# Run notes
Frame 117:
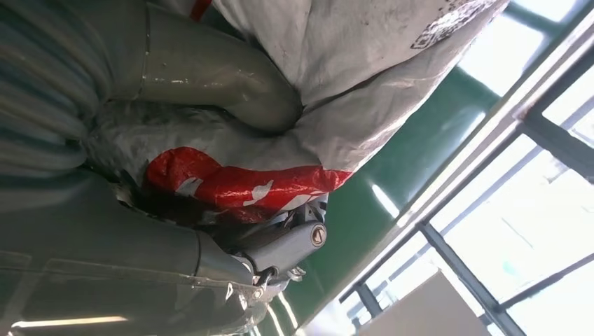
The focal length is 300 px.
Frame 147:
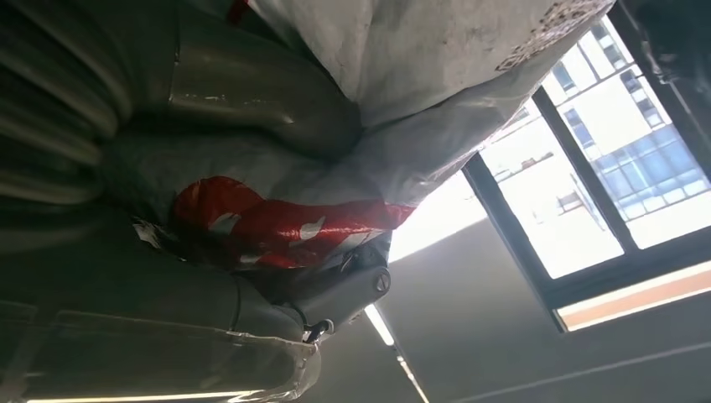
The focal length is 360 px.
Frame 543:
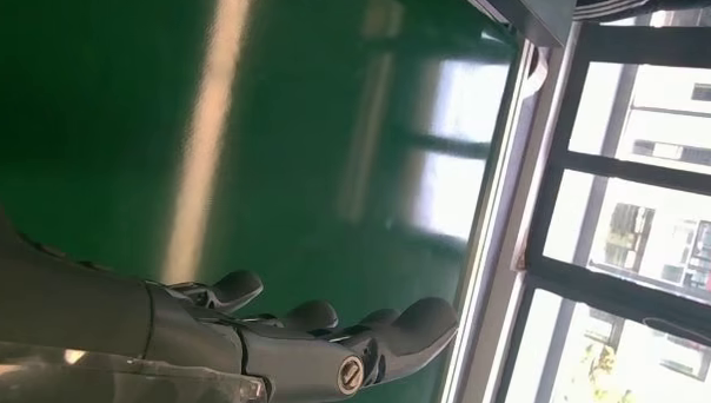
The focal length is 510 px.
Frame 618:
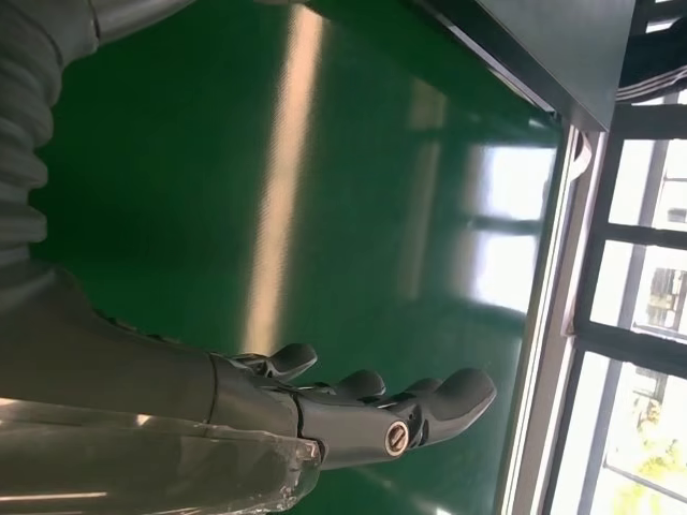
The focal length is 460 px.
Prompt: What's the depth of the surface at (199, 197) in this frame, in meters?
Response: roughly 0.29 meters

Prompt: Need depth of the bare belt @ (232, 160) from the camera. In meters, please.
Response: roughly 0.30 meters

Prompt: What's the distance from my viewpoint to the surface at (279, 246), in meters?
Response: roughly 0.34 meters

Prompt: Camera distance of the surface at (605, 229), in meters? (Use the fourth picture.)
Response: roughly 2.18 meters

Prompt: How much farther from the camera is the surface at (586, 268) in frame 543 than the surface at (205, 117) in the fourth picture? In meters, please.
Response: 1.95 meters

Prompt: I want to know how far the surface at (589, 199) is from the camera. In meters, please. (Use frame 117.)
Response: roughly 1.78 meters

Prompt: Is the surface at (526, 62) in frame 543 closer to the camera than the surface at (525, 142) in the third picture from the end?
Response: yes

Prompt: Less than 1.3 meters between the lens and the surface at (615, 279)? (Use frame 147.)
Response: no

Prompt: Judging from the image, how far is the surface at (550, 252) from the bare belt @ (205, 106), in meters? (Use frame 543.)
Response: roughly 2.25 meters

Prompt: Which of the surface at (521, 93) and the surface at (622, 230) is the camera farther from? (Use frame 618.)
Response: the surface at (622, 230)

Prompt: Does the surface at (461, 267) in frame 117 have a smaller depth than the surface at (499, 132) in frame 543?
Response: no

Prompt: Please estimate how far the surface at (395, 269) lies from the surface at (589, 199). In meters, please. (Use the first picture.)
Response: roughly 1.26 meters

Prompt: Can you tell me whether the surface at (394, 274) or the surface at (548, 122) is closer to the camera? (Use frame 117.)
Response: the surface at (548, 122)

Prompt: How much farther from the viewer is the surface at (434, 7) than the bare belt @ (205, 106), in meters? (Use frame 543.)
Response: roughly 0.17 meters

